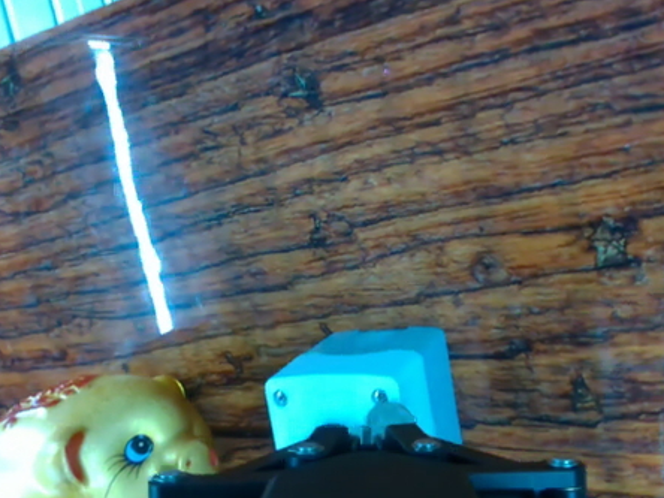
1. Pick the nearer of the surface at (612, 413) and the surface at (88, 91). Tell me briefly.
Should be the surface at (612, 413).
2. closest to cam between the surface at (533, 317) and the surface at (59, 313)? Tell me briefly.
Going with the surface at (533, 317).
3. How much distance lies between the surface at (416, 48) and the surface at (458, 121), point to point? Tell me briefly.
roughly 42 millimeters
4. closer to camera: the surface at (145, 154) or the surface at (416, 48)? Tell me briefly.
Going with the surface at (416, 48).
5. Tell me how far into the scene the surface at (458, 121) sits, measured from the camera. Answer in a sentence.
The camera is 333 millimeters from the surface at (458, 121).
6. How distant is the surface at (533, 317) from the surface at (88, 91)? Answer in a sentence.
I'd say 300 millimeters.
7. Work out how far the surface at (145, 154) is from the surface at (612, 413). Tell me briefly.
Looks like 304 millimeters.
